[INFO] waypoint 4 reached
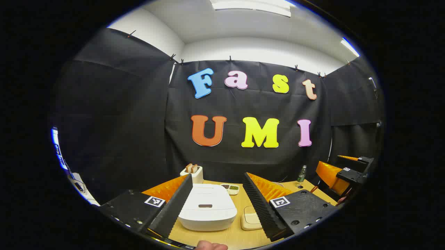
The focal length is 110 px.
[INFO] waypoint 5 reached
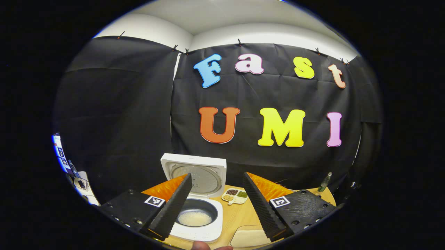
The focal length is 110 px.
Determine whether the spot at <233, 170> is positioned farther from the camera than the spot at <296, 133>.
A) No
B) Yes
B)
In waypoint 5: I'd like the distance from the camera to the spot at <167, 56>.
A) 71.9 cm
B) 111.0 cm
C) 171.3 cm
A)
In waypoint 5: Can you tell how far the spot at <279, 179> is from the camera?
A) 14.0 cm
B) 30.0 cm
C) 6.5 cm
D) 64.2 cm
D)
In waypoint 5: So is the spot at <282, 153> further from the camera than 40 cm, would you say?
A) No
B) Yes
B)
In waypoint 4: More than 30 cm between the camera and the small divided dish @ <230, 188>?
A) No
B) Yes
B)
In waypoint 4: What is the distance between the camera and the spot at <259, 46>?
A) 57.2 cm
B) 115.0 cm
B)
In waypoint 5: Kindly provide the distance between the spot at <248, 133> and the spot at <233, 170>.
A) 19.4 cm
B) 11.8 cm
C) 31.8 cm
C)
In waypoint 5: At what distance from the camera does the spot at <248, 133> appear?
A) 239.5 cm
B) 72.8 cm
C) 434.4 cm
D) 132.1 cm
B)
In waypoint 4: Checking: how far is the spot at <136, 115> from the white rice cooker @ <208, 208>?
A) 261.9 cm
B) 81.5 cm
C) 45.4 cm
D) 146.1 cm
B)
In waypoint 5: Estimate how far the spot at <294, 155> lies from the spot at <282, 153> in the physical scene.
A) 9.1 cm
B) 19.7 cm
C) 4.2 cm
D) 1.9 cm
A)
